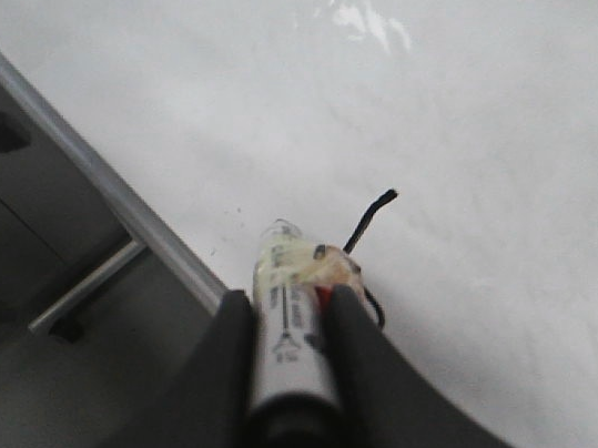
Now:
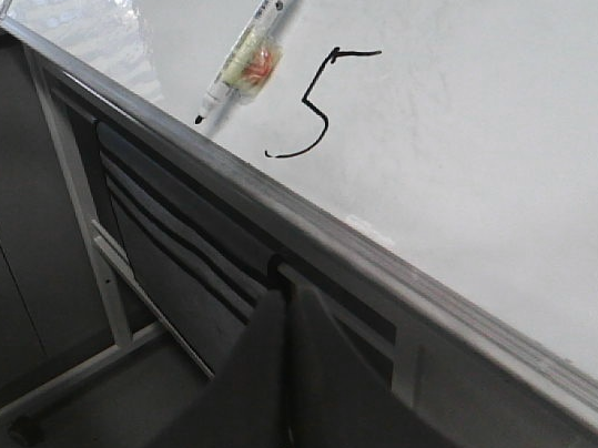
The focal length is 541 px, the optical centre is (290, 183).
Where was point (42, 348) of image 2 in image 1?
[61, 259]
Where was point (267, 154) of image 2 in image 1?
hidden
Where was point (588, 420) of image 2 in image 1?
out of view
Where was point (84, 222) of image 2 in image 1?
hidden
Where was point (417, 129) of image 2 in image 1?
[554, 397]
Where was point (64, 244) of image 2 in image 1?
[53, 168]
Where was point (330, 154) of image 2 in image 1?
hidden
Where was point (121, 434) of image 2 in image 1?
[158, 322]
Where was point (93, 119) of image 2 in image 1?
hidden
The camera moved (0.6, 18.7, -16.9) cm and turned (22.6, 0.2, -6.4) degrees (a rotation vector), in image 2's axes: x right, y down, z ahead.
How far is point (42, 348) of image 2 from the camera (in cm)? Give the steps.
Same point in image 1: (61, 259)
Lens distortion: small
Corrected for the turn = (61, 259) rotated by (-22.6, -0.2, 6.4) degrees = (6, 470)
Parallax in y = 470 - 348 = 122 px
Pixels from centre = 470 - 183 = 287 px
Depth = (focal length × move down - pixels from centre × move ahead) / parallax = (541 × 18.7 - 287 × (-16.9)) / 122 = (10116.7 - (-4850.3)) / 122 = 14967 / 122 = 122.7 cm
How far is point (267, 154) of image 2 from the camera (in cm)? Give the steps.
Same point in image 1: hidden, so can't triangulate
Depth by eye ≈ 38.8 cm
